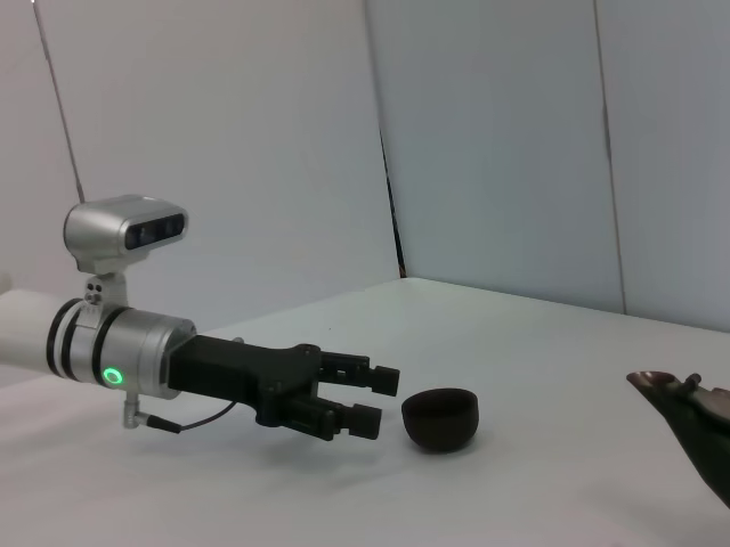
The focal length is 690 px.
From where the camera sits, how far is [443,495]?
40.6 cm

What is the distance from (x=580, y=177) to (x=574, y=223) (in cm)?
5.0

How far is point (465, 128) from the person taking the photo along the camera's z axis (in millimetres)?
806

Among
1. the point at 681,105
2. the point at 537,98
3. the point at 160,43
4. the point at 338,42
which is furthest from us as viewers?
the point at 338,42

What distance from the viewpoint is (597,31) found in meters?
0.61

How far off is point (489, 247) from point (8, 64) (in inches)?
22.19

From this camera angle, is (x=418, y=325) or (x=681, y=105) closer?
(x=681, y=105)

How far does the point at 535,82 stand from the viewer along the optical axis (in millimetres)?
693

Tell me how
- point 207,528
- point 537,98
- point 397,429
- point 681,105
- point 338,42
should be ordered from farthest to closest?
point 338,42, point 537,98, point 681,105, point 397,429, point 207,528

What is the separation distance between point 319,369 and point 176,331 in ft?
0.33

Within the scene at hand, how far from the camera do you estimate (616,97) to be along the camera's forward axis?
616 millimetres

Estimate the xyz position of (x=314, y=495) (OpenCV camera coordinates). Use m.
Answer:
(-0.036, 0.136, 0.429)

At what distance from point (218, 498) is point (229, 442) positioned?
8.4cm

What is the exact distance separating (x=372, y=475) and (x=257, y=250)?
50.6 cm

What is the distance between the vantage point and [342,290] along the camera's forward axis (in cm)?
96.8

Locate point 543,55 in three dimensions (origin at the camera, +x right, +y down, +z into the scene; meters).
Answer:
(0.165, -0.213, 0.674)

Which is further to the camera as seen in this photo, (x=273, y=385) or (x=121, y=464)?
(x=121, y=464)

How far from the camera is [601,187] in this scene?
65.9 centimetres

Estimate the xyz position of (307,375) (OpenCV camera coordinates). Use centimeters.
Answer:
(-4.2, 6.5, 44.6)

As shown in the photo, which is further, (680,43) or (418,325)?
(418,325)

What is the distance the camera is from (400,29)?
85.8cm

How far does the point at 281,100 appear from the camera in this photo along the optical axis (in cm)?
87.9

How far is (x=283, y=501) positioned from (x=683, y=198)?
1.342ft
